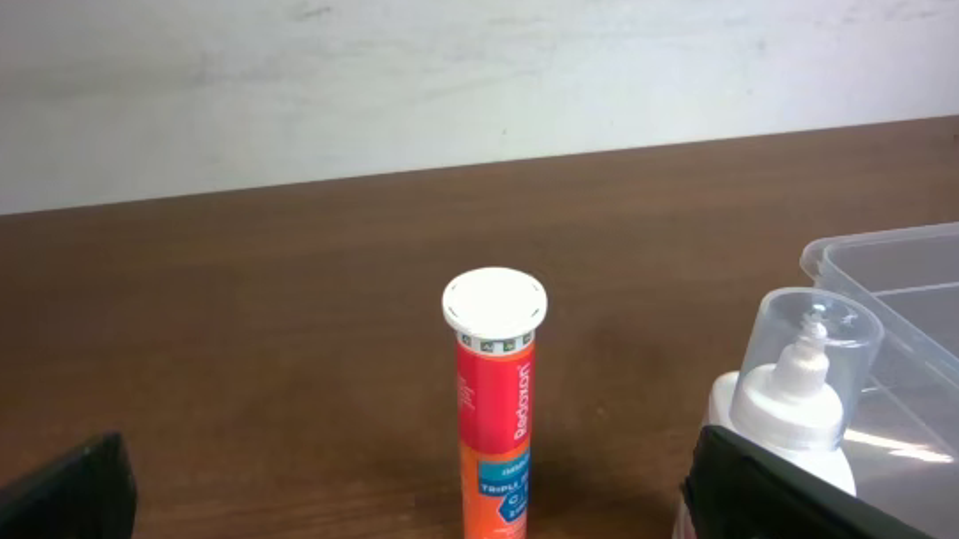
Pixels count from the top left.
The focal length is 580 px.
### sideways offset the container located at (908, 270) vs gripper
right 0.230 m

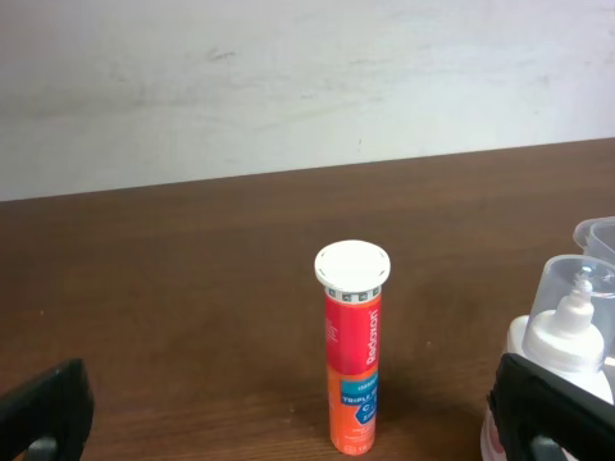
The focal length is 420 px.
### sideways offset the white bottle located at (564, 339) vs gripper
right 0.121 m

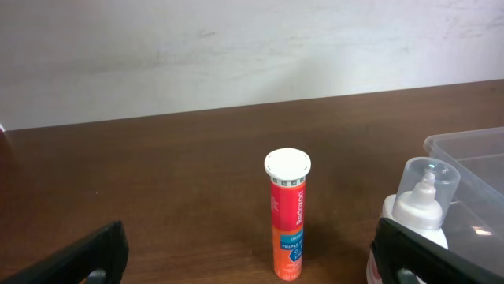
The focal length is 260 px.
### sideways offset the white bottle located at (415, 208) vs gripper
right 0.120 m

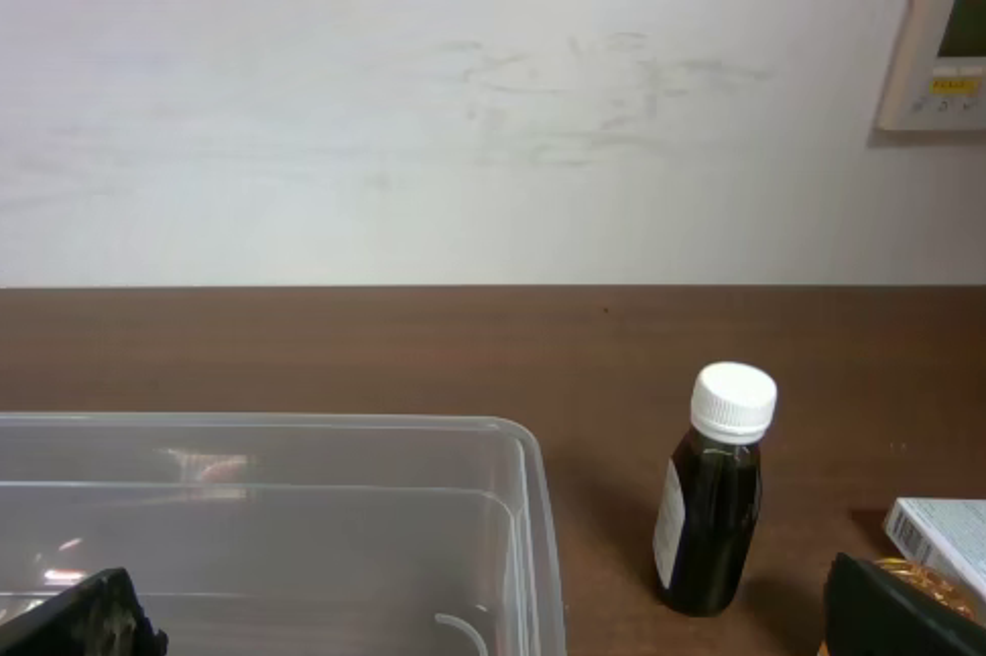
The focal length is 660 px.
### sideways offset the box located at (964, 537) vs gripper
right 0.234 m

